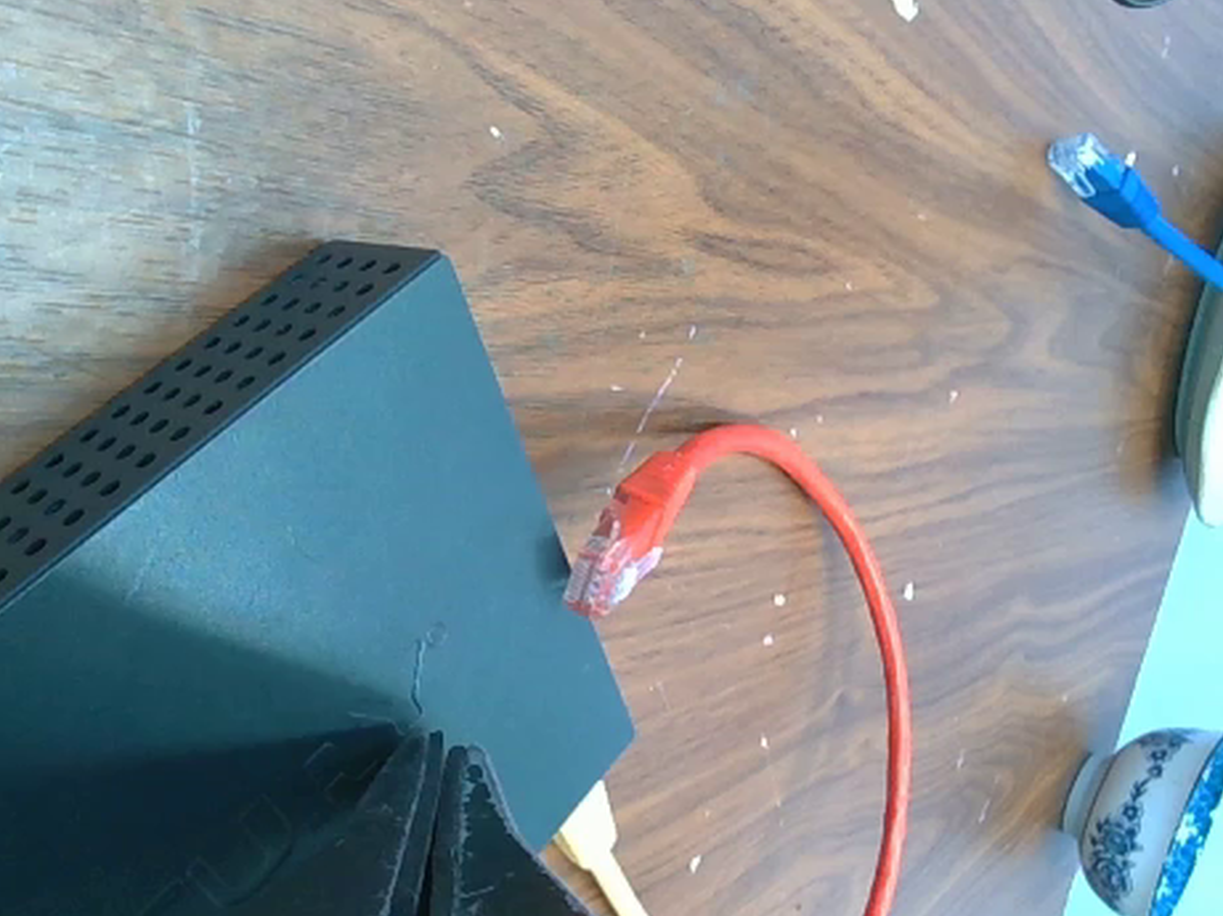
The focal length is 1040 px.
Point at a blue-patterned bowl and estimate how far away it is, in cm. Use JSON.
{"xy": [1139, 803], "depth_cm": 52.3}
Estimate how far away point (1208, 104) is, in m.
0.40
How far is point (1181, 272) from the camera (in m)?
0.44
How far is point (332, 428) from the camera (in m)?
0.12
